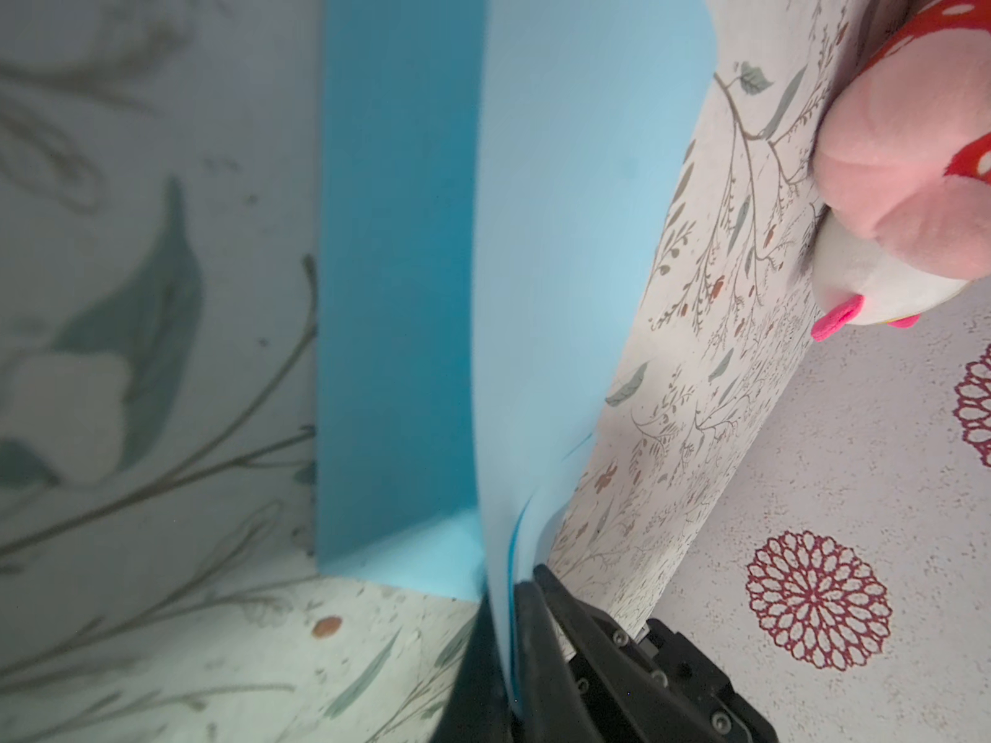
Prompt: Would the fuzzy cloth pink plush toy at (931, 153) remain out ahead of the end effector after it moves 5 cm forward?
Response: Yes

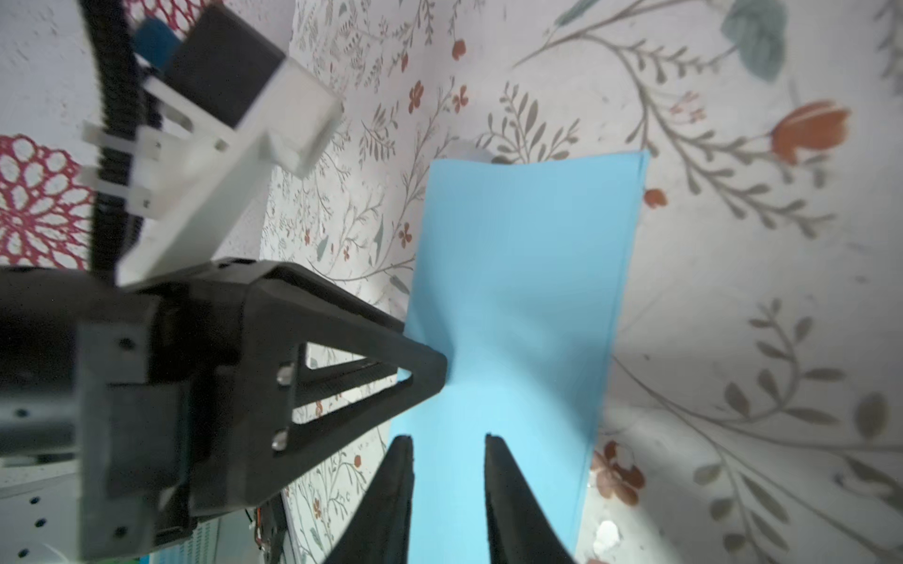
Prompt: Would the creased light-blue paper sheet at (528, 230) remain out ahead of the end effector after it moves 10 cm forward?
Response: No

